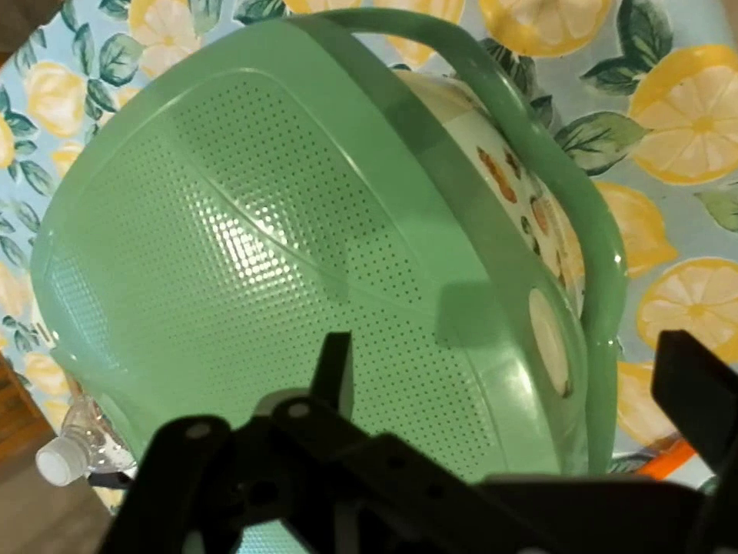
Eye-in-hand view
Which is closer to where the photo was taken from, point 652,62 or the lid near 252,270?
lid near 252,270

